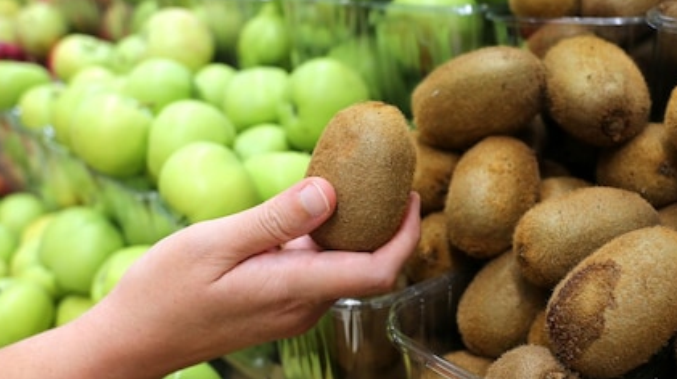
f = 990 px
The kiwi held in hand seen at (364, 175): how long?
About 6.6 centimetres.
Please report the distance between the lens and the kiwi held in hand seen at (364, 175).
About 43.3 centimetres.
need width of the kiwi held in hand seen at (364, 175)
About 4.6 centimetres.
